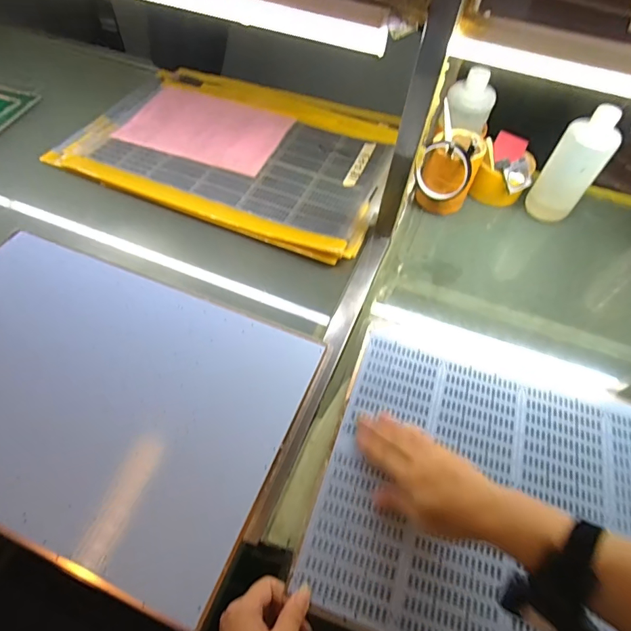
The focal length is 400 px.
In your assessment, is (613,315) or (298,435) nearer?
(298,435)

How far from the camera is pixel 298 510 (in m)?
0.42

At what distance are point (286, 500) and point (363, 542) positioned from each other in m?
0.09

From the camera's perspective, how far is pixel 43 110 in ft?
2.74

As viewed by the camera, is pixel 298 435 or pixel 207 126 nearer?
pixel 298 435

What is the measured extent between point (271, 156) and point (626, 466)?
70.3 cm

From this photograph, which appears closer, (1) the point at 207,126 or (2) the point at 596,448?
(2) the point at 596,448

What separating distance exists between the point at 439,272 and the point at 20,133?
872 mm

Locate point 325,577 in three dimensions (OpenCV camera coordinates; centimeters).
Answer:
(1.0, 25.9, 37.9)

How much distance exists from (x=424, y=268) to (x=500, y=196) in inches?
7.70

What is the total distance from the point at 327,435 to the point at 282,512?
9.9cm

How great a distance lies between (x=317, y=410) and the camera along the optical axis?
0.48 m

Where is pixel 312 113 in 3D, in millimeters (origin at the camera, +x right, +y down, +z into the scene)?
(-8, -408, 857)

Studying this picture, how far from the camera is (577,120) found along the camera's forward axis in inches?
24.75

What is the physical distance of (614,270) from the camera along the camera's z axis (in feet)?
2.28

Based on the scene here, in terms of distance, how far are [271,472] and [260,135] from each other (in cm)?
63.2

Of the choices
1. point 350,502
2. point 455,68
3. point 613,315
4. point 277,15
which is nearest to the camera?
point 350,502

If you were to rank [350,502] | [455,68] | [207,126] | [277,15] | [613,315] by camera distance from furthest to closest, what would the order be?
[207,126] > [613,315] > [455,68] > [277,15] > [350,502]

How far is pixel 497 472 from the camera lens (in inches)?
17.89

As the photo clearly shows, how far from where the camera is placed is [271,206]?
0.68m

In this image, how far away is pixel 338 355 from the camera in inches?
21.03

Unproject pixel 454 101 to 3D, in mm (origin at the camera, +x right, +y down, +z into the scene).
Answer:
(216, -331, 669)

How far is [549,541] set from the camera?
0.30 meters
